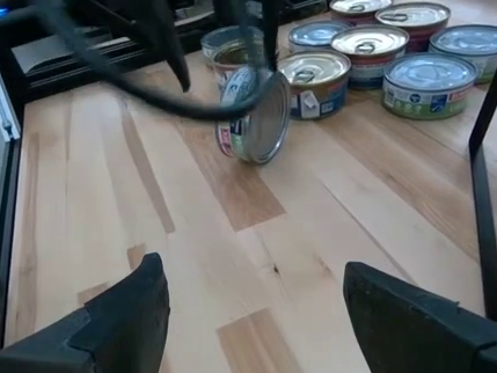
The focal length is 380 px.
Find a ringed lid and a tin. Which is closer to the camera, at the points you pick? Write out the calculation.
Ringed lid: at (371, 39), depth ≈ 42.7 cm
Tin: at (430, 79), depth ≈ 36.6 cm
Depths: 36.6 < 42.7
Closer: tin
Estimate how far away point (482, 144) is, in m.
0.335
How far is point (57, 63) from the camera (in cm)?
61.8
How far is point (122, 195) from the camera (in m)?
0.364
